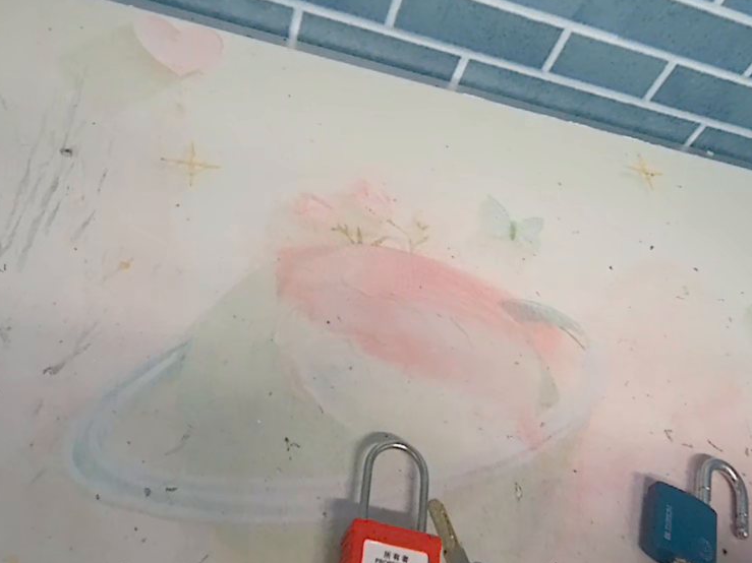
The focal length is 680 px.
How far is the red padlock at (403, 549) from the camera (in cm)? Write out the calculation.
Real size ≈ 4.0 cm
Opposite edges: (343, 541), (440, 555)
Size in the image = sqrt((440 - 343)^2 + (555 - 541)^2) = 98 px
Distance = focal length * real size / size in the image = 680 * 4.0 / 98 = 27.8 cm
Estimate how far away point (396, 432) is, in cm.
32.9
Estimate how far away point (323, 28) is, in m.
0.49
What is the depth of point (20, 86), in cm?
36.4
